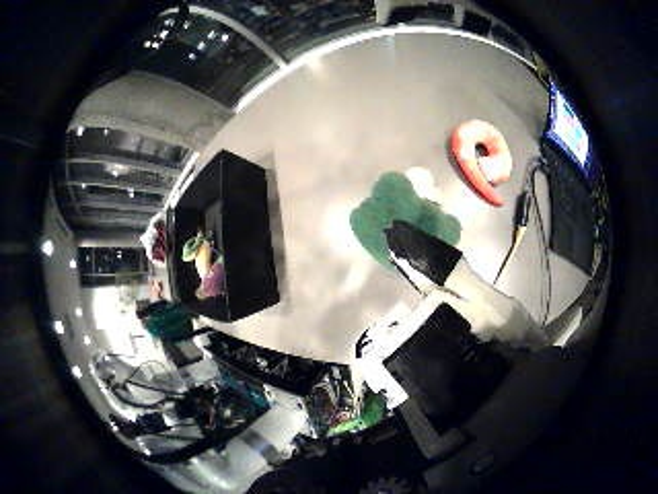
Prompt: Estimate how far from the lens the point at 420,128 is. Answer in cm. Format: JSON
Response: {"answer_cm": 22.7}

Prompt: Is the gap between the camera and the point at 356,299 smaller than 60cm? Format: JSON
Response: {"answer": true}

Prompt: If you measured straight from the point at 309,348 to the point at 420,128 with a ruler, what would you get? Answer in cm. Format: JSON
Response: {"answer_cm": 53.7}

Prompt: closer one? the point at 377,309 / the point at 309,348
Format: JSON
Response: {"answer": "point at 377,309"}

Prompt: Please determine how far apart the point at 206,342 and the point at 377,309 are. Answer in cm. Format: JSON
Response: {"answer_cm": 261.3}

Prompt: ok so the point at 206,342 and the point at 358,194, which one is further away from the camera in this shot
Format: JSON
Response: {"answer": "point at 206,342"}

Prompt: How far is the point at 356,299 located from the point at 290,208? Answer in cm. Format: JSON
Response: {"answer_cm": 24.6}

